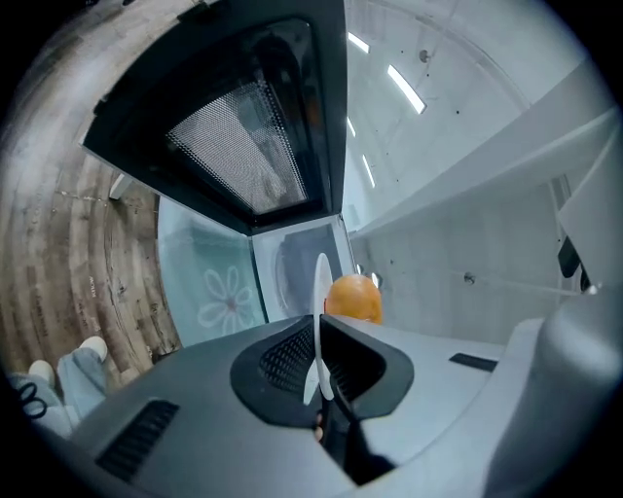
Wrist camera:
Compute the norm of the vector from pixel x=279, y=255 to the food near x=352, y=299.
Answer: about 25.0 centimeters
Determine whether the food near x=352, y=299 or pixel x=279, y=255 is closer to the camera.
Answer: the food near x=352, y=299
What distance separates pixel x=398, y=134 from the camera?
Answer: about 252.5 centimeters
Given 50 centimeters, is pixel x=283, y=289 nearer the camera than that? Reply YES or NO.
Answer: YES
